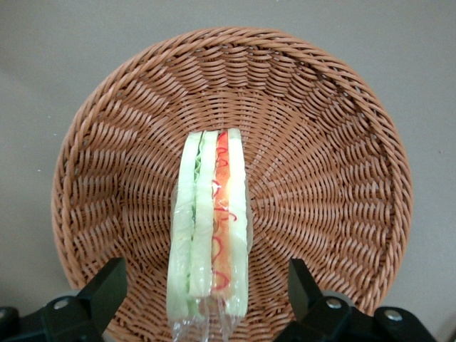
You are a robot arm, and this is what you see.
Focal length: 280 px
[request] Would swinging the camera right bring the basket @ x=335, y=178 closer to the middle of the image?
[reply] yes
[request] Which half of the photo should I crop off to keep the part of the basket @ x=335, y=178, right or left?
[reply] left
